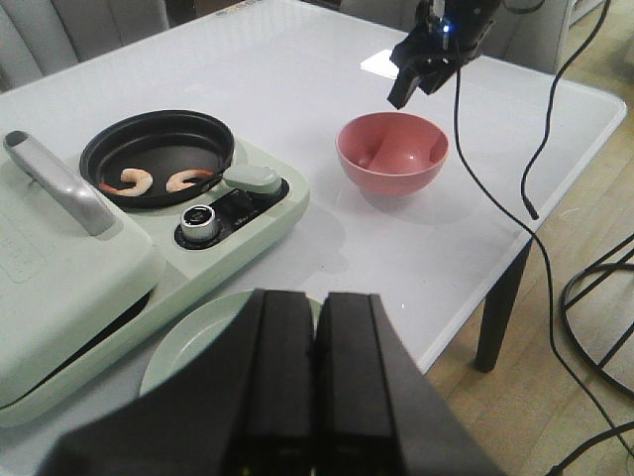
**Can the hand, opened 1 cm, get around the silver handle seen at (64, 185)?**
no

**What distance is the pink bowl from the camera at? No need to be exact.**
63 cm

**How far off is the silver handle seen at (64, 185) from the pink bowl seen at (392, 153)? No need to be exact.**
39 cm

